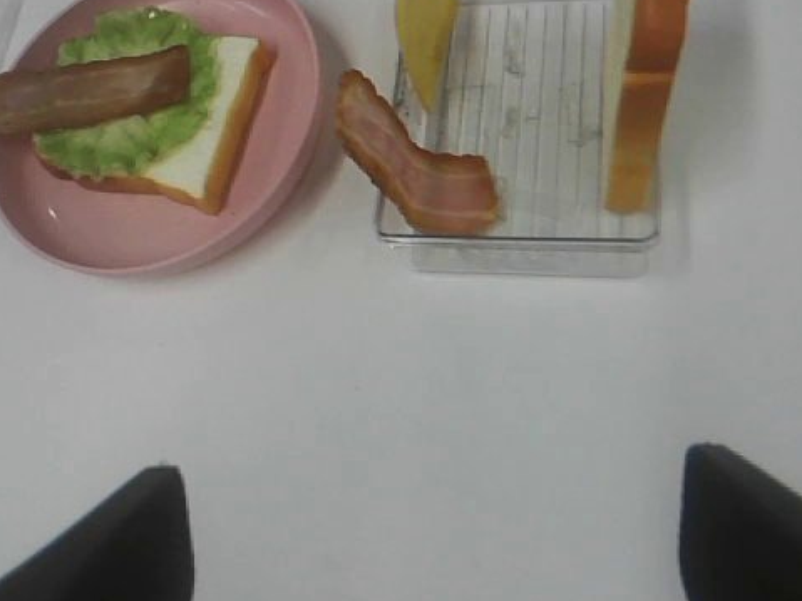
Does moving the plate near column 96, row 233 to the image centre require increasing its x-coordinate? yes
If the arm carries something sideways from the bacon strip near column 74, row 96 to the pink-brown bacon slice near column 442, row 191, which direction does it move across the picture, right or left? right
